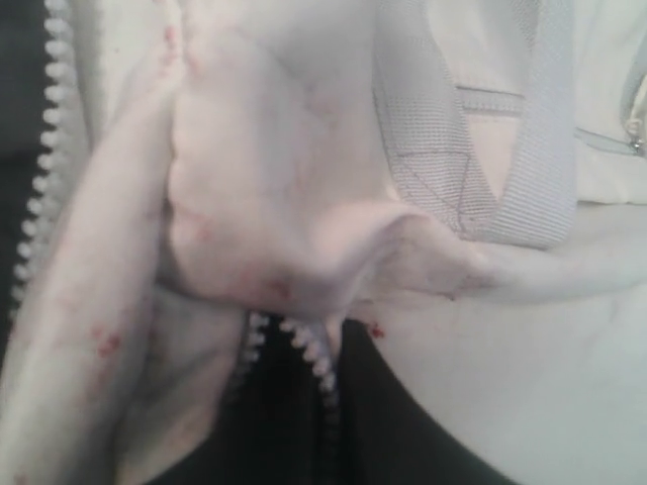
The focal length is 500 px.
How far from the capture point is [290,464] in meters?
0.064

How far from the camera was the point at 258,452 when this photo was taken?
0.066 meters

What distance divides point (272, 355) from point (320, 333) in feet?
0.038

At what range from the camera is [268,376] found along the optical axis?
0.087m

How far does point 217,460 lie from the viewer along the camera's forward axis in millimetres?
64

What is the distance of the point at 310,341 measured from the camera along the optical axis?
96 millimetres

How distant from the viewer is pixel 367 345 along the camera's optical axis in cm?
10.2

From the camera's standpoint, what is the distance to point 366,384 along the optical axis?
0.087 metres

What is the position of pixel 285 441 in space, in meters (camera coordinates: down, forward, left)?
(0.031, 0.070, 0.005)

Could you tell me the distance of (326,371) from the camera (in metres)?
0.091

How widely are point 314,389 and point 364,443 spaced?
0.016m

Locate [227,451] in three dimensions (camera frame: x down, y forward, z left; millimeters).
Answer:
(30, 66, 12)

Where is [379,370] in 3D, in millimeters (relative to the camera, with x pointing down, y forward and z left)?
(28, 92, -11)

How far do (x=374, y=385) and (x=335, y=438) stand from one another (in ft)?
0.039

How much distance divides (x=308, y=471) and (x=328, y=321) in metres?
0.042

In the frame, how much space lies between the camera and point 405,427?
0.075 metres
